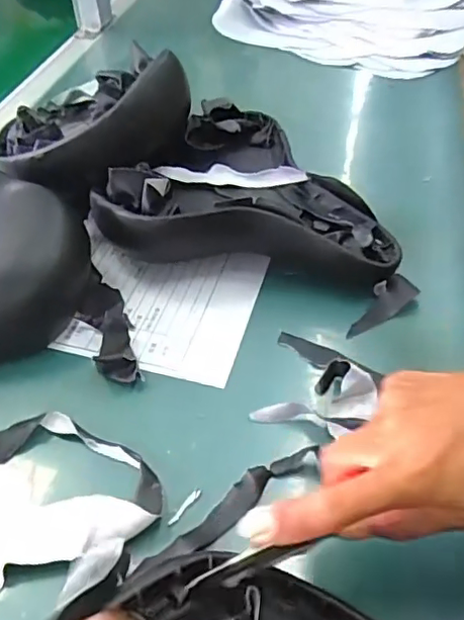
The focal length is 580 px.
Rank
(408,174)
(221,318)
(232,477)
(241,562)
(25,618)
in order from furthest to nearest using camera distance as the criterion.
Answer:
(408,174) → (221,318) → (232,477) → (25,618) → (241,562)

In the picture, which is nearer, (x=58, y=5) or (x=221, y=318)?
(x=221, y=318)

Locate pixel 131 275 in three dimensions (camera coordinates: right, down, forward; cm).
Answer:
(-8.3, -2.9, 48.1)

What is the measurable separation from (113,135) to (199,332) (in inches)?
6.81

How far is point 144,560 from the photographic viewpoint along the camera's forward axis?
1.049 feet

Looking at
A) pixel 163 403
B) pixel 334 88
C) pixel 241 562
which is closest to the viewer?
pixel 241 562

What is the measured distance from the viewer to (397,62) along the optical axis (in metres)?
0.75

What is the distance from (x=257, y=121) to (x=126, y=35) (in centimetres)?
41.3

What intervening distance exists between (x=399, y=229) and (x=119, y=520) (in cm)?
33.7

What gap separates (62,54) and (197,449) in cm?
68.8

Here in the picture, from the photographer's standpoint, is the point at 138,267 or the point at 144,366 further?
the point at 138,267

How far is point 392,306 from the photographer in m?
0.45

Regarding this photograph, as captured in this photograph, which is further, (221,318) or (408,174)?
(408,174)

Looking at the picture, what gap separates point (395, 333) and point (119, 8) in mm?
1060

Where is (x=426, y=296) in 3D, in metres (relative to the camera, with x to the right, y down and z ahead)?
(0.154, -0.011, 0.456)

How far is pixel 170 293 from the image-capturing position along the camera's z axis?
1.528 feet

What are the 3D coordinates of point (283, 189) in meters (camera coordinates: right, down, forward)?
(0.043, -0.100, 0.477)

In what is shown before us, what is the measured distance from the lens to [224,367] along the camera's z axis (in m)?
0.41

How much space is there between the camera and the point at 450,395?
0.27m

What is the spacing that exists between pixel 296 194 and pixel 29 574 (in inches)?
12.82

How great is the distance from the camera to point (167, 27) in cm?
85.3

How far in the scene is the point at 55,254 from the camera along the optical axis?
431 mm

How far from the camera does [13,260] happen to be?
1.379ft
